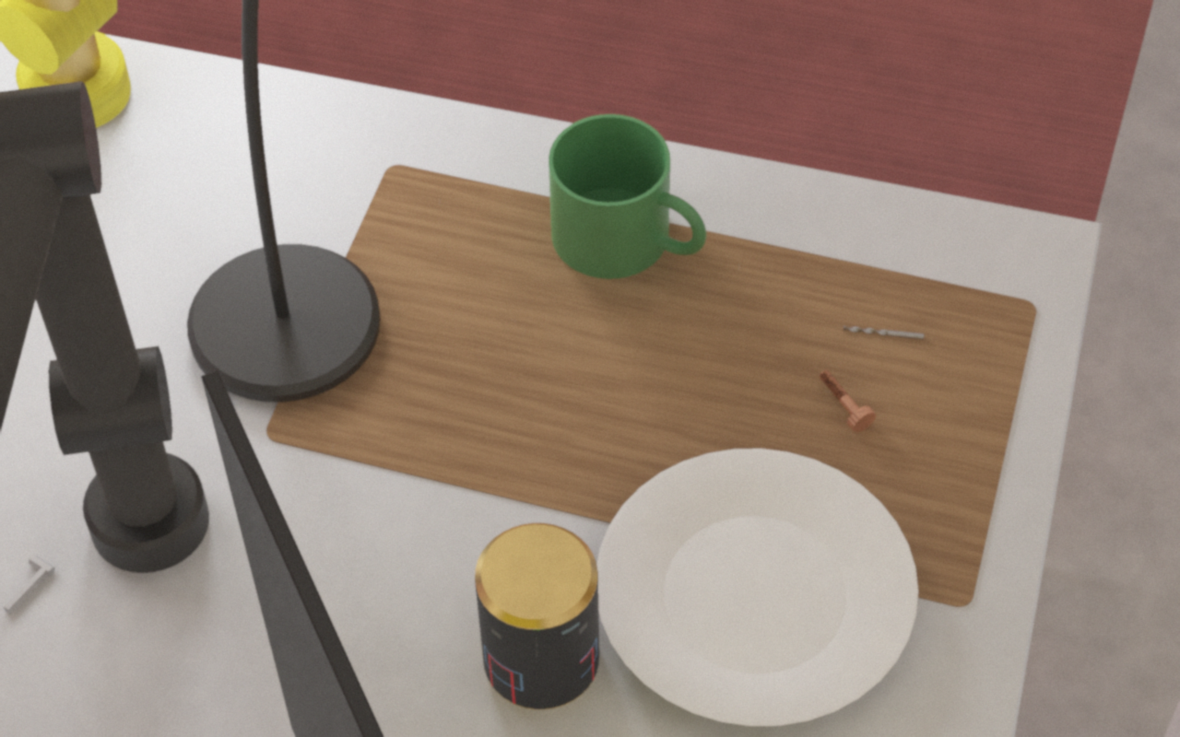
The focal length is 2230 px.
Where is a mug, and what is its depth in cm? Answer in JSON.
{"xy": [613, 175], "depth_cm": 163.9}
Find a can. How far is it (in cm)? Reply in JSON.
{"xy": [538, 615], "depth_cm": 131.5}
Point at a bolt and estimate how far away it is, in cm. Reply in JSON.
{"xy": [857, 414], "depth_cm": 151.0}
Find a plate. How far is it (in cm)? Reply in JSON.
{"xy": [756, 587], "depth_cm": 144.6}
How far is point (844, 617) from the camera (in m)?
1.431
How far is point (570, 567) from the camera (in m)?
1.334
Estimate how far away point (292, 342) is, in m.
1.551
